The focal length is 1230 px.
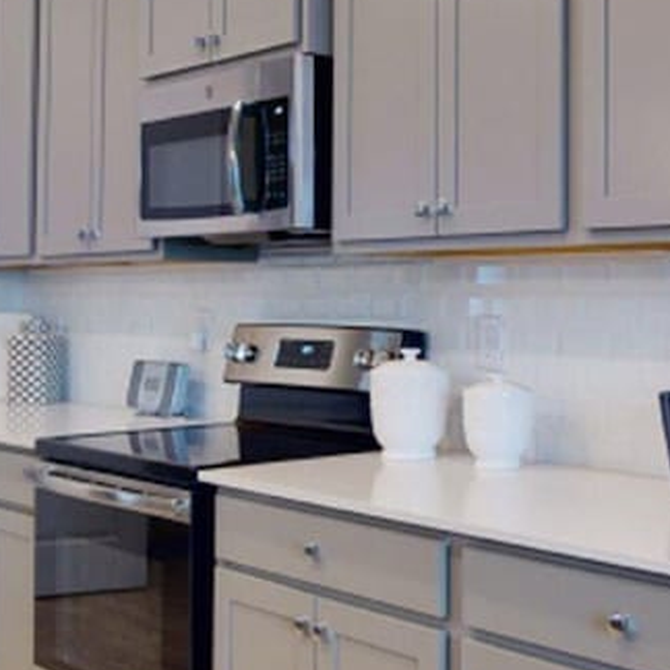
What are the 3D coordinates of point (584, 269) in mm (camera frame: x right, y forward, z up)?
(531, 2678, 139)

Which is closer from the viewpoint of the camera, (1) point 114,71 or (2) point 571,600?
(2) point 571,600

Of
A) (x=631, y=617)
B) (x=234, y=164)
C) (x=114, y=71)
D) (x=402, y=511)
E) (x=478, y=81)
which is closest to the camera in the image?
(x=631, y=617)

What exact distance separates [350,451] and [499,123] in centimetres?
86

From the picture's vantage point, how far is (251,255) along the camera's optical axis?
3428 mm

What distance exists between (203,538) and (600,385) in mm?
895

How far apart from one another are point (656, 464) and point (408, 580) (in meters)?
0.70

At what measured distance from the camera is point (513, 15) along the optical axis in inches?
94.0

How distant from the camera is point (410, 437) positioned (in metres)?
2.69

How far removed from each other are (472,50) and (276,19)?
1.86 feet

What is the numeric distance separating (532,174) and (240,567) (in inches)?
37.4

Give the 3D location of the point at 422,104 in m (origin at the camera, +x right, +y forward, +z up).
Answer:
(0.18, 2.55, 0.47)

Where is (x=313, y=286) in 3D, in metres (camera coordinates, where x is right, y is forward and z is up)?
(-0.06, 3.29, 0.13)

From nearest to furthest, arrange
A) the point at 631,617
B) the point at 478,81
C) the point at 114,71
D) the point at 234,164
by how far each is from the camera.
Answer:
the point at 631,617, the point at 478,81, the point at 234,164, the point at 114,71

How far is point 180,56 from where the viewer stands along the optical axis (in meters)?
3.10

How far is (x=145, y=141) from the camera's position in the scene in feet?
10.6

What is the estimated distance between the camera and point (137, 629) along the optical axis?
2.65 m

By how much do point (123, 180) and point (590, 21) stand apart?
1607mm

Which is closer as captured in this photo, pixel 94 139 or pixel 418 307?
pixel 418 307

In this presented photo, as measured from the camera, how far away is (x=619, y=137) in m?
2.22

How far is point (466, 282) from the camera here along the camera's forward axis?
2.92m

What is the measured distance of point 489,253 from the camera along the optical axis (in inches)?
103

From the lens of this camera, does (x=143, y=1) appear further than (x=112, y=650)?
Yes
